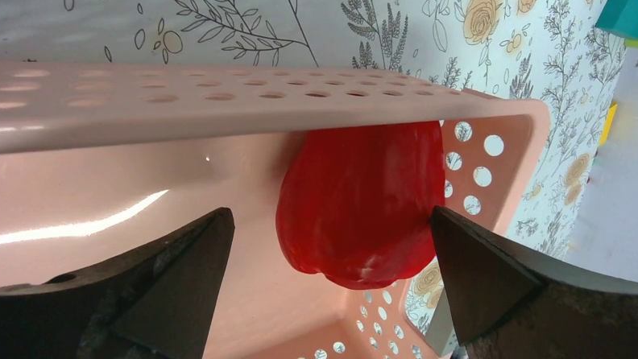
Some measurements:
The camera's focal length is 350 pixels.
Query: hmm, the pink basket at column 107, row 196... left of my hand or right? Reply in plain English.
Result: The answer is left.
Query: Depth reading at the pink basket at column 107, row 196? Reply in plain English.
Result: 14.2 cm, roughly.
